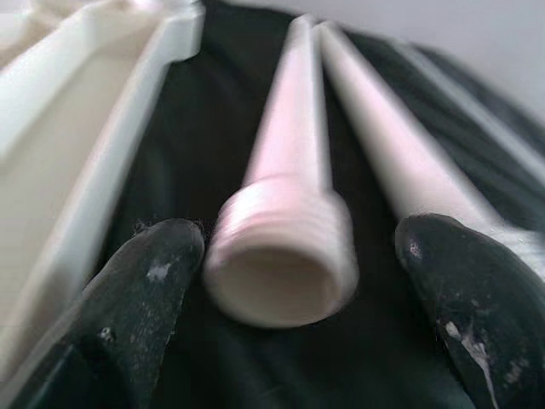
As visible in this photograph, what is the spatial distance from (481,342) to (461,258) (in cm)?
1.7

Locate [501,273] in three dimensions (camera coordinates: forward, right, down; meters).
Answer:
(0.065, 0.044, 0.014)

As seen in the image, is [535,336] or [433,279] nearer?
[535,336]

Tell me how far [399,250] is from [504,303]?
3.8 cm

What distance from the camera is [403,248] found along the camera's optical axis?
0.095 m

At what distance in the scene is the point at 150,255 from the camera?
0.239 feet

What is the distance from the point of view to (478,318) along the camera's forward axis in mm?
66

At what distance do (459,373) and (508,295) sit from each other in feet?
0.067

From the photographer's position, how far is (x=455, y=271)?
0.072m

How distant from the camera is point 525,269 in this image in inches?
2.62

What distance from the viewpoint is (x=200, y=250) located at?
9.7 centimetres

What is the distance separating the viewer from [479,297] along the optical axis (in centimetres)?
6.6

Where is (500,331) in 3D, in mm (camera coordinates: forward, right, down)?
(61, 41, 24)

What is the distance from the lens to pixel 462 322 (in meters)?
0.068

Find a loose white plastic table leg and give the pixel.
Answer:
(285,248)

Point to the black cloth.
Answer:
(203,129)
